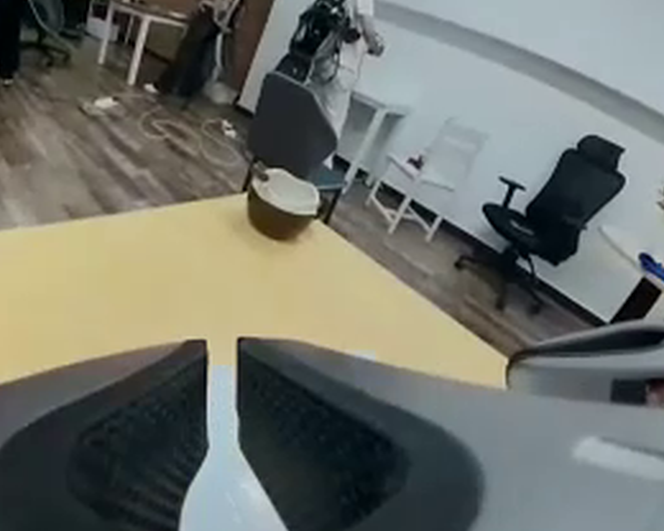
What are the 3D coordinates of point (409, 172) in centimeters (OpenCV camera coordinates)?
(55.7, -62.8, 269.4)

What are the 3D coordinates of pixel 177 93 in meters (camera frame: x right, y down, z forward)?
(-1.508, -1.696, 3.350)

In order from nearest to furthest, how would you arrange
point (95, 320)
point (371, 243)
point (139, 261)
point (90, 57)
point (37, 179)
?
point (95, 320) < point (139, 261) < point (37, 179) < point (371, 243) < point (90, 57)

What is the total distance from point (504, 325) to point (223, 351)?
2491mm

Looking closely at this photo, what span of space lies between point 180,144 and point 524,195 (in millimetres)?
2699

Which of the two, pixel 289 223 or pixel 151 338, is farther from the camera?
pixel 289 223

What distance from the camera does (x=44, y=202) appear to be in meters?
1.362

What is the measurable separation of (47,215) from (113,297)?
55.08 inches

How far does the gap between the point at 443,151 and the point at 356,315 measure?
234.2 cm

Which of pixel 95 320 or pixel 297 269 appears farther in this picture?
pixel 297 269

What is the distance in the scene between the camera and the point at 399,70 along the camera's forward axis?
310.6cm

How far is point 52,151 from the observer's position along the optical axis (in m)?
1.664

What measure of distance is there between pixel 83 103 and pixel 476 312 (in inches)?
123.68

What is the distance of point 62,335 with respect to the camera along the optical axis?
0.874ft

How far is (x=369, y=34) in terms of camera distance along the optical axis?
87.45 inches

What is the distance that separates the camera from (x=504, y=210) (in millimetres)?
2797

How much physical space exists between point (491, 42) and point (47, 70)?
389.6cm

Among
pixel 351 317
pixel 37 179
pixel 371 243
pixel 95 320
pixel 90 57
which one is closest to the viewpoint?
pixel 95 320

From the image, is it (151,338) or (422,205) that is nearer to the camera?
(151,338)

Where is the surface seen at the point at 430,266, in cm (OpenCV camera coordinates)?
(66.5, 1.9, 272.6)

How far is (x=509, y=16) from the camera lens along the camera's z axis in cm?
253.8

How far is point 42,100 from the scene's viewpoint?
2.050 metres

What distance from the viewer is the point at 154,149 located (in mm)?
2263
